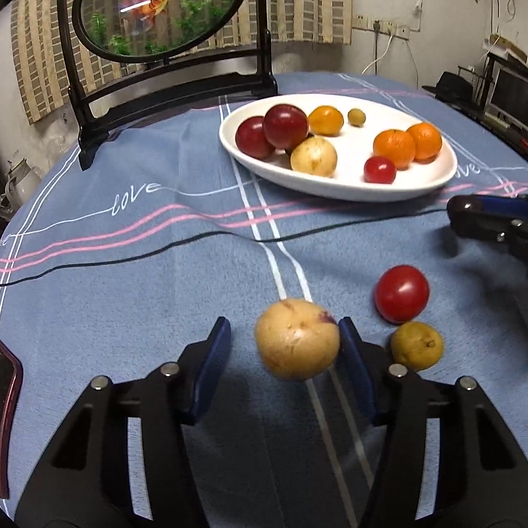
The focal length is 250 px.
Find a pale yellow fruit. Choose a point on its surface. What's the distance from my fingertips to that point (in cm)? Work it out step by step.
Where the fingertips would meet: pixel (282, 322), depth ≈ 13.1 cm
Pale yellow fruit: pixel (297, 339), depth ≈ 10.1 cm
Ahead = object depth − fingertip depth = 10.1 − 13.1 = -3.0 cm
Right of the fingertips ≈ 0.6 cm
Down from the fingertips ≈ -0.1 cm
Straight-line distance = √(ahead² + right² + down²) = √((-3.0)² + 0.6² + (-0.1)²) = 3.1 cm
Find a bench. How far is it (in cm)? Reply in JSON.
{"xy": [120, 284], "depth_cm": 14.9}
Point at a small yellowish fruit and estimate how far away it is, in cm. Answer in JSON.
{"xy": [417, 345], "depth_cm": 10.0}
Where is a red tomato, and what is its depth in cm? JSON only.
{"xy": [402, 293], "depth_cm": 11.7}
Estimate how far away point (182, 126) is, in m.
0.315
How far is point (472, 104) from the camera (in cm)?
78.4
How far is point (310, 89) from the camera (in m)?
0.403
